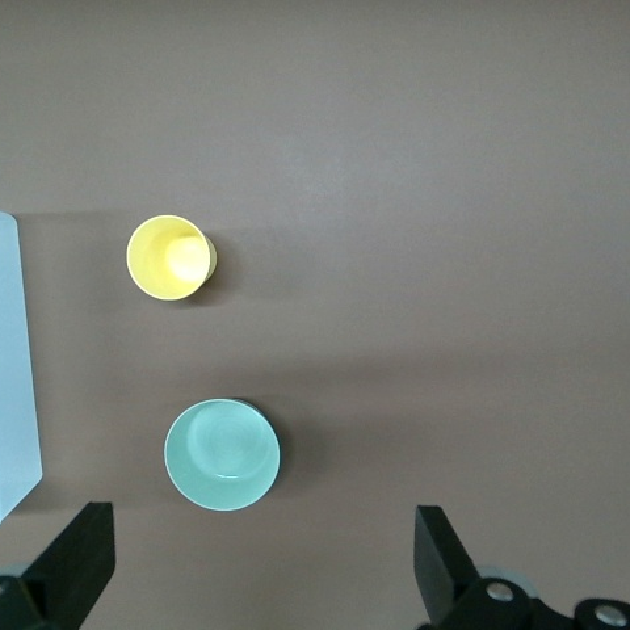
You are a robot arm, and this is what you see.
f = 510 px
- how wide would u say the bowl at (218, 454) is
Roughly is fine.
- 124 mm
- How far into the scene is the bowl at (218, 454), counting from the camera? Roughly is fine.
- 575 mm
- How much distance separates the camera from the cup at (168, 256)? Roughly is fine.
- 531 mm
